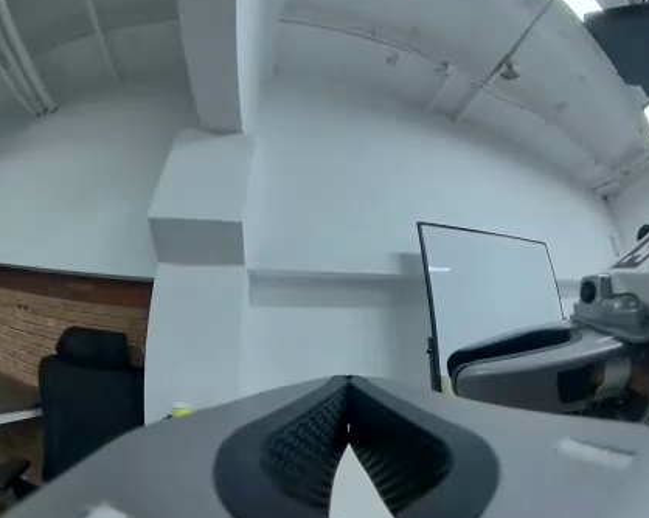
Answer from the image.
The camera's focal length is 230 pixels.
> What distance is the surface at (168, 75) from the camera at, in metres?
1.43 m or so.
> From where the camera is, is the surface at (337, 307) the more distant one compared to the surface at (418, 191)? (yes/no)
no
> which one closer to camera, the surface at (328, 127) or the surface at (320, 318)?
Closer: the surface at (320, 318)
